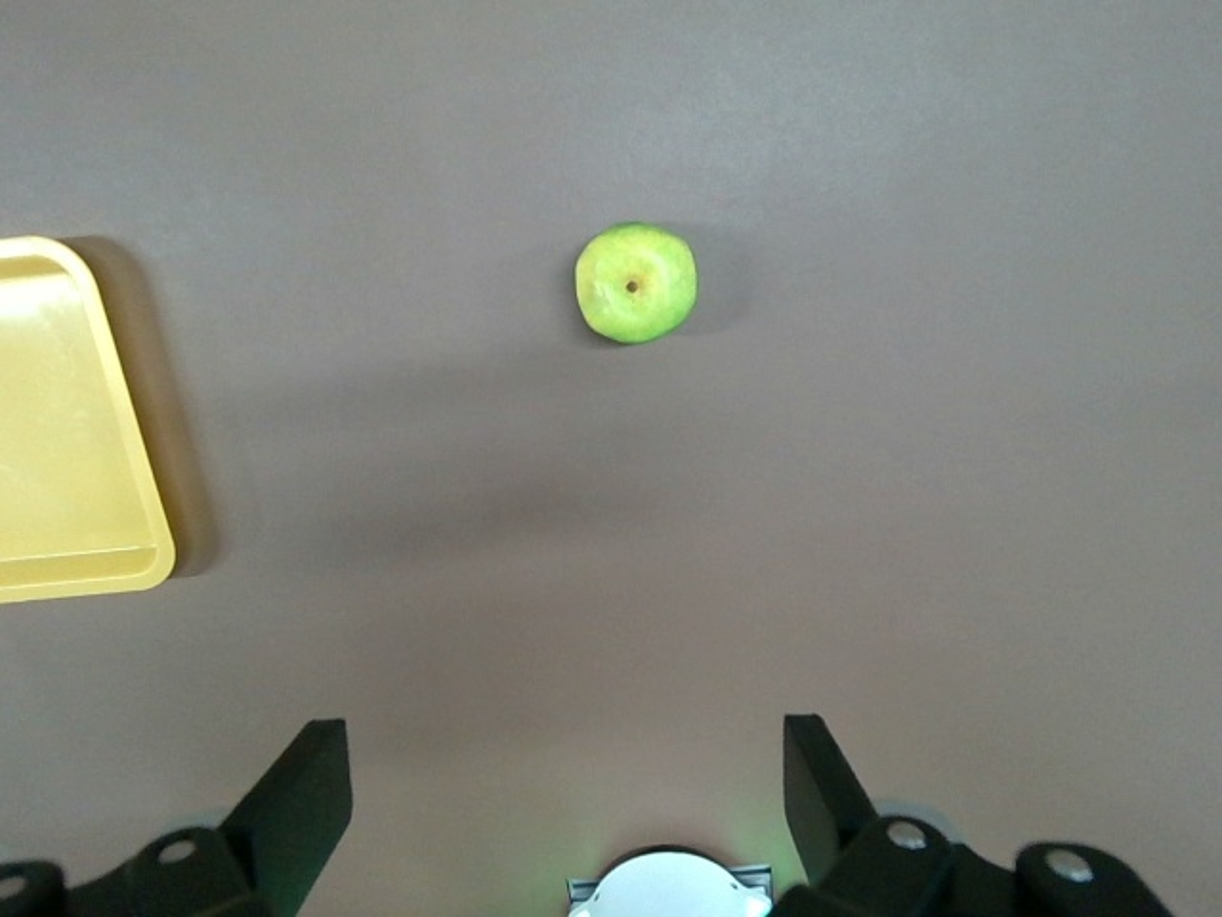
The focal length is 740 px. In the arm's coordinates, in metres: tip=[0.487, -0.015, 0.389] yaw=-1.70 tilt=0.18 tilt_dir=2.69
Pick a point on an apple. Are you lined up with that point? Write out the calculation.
Apple: pixel (634, 268)
Where the gripper would land: (624, 393)
Gap right in the image ≈ 0.009 m
Gap up in the image ≈ 0.090 m
Image right, in the arm's axes = (cos(yaw), sin(yaw)) = (cos(-1.70), sin(-1.70)) = (-0.129, -0.992)
Image up, in the arm's axes = (-sin(yaw), cos(yaw)) = (0.992, -0.129)
Move = gap right × image right + gap up × image up = 0.009 × (-0.129, -0.992) + 0.090 × (0.992, -0.129) = (0.088, -0.021) m
Goal = tip + move = (0.487, -0.015) + (0.088, -0.021) = (0.575, -0.036) m
Length of the move = √(0.088² + (-0.021)²) = 0.090 m
Lined up (within 0.02 m)? 0.090 ≥ 0.02, so no
